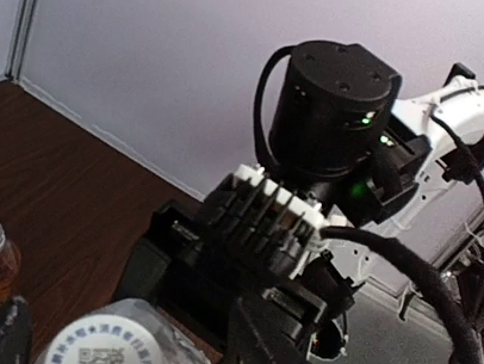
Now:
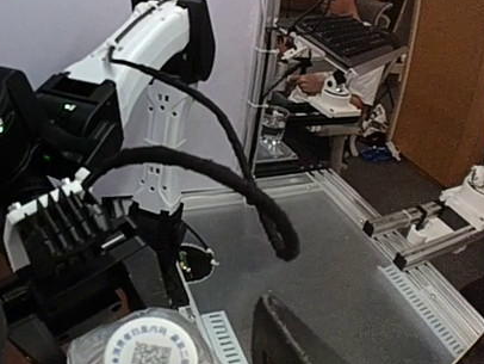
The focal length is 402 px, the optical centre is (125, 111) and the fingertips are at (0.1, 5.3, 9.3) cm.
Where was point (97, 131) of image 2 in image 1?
[401, 182]
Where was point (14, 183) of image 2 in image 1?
[309, 177]
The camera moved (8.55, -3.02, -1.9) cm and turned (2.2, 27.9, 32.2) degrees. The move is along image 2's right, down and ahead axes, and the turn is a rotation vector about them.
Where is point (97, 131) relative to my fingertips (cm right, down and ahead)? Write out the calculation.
Match in image 1: (401, 182)
Lens distortion: too large to triangulate
Depth by eye: about 30.7 cm
Right of the camera = (x - centre x) * depth / focal length = (97 - 125) * 30.7 / 402 = -2.1 cm
Down from the camera = (y - centre y) * depth / focal length = (131 - 111) * 30.7 / 402 = 1.5 cm
From the fingertips = (right, down, depth) - fingertips = (-2.1, 1.5, 30.7) - (0.1, 5.3, 9.3) = (-2.2, -3.8, 21.4) cm
Would closing now pinch that exact spot? no
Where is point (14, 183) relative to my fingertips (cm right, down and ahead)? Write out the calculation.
Match in image 1: (309, 177)
Lens distortion: too large to triangulate
Depth by eye: about 24.4 cm
Right of the camera: about -7.0 cm
Down from the camera: about 4.5 cm
From the fingertips = (right, down, depth) - fingertips = (-7.0, 4.5, 24.4) - (0.1, 5.3, 9.3) = (-7.1, -0.8, 15.1) cm
Would closing now pinch that exact spot? no
